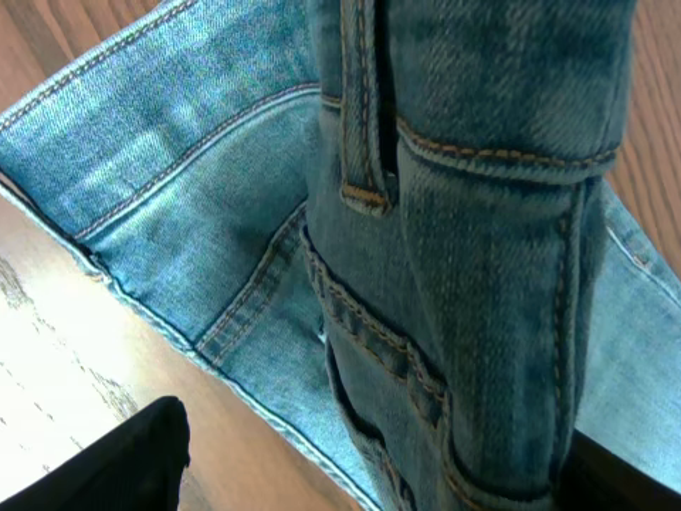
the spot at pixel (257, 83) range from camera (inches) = 7.0
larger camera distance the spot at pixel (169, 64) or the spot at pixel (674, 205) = spot at pixel (674, 205)
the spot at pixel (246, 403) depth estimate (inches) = 7.8
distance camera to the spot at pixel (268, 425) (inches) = 7.9
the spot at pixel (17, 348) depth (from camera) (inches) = 6.7
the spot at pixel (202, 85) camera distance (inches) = 6.8
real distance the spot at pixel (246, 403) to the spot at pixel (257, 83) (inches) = 5.2
